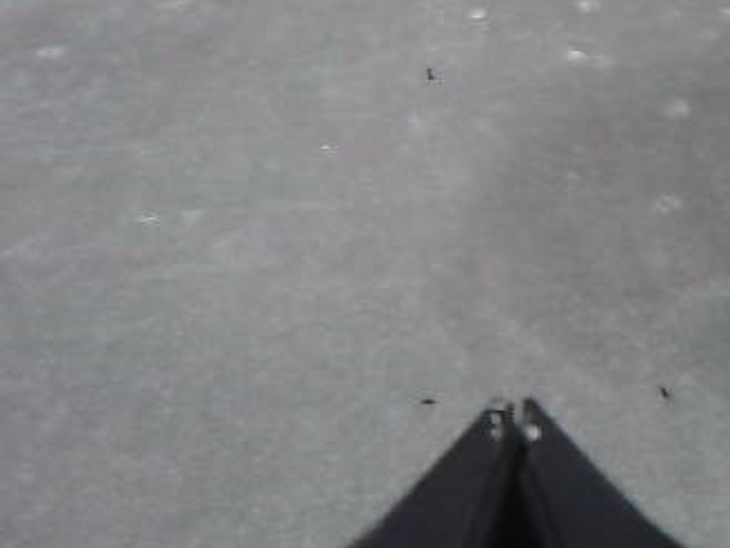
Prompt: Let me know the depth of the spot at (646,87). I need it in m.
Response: Around 0.467 meters.

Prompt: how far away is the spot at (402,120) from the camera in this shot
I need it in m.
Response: Around 0.466 meters.

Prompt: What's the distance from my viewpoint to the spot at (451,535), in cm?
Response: Around 9.4 centimeters.

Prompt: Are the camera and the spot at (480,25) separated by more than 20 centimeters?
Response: Yes.

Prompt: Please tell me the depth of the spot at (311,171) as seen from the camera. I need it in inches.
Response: Around 17.1 inches.

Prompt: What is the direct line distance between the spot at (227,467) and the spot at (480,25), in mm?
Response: Around 337 millimeters.

